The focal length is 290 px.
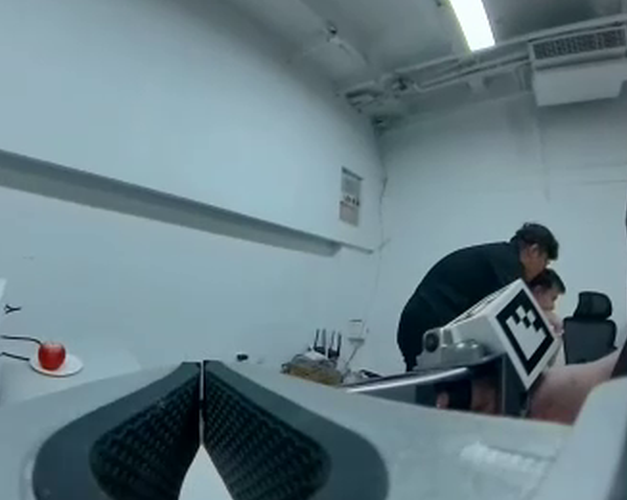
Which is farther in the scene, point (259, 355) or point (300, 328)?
point (300, 328)

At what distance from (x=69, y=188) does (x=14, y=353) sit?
98.2 centimetres

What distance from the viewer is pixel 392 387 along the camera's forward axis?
0.197 meters

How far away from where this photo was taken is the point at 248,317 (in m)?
2.224

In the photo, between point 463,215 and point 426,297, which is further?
point 463,215

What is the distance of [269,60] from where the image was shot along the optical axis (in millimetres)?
2131

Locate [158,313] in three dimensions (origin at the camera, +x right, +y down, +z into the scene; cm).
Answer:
(-93.4, 41.8, 161.1)

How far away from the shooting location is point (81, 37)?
96.6 cm

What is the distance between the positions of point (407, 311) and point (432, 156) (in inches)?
97.56

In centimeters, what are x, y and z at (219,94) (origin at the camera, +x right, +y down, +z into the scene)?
(-58.2, -106.4, 173.8)

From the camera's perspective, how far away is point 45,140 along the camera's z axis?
0.904m

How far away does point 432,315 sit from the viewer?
1362 mm

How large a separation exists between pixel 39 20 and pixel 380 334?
404.2 cm

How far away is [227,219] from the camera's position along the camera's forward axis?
200.8 cm

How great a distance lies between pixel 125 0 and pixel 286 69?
1.451 m

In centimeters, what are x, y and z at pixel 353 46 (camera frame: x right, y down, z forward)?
(45.9, -174.0, 230.2)

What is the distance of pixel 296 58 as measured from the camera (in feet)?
7.729

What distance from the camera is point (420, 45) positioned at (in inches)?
101.08

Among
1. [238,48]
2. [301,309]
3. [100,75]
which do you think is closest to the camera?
[100,75]

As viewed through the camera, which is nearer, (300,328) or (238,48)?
(238,48)

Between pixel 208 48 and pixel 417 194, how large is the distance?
2693 mm

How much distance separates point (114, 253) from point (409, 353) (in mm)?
1638

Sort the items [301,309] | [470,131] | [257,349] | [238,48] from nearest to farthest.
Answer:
[238,48] < [257,349] < [301,309] < [470,131]
